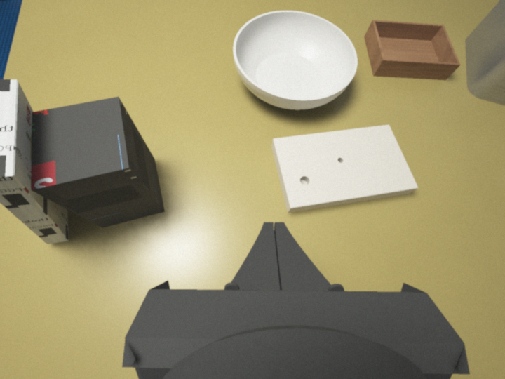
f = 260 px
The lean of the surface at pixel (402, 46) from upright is 90 deg.
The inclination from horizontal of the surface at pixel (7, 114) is 18 deg.
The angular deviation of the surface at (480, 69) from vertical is 0 deg.
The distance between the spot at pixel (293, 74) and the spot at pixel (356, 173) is 13.0 centimetres.
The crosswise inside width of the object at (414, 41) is 5.8 centimetres.
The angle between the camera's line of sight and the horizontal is 67 deg.
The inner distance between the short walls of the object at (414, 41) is 7.9 centimetres.
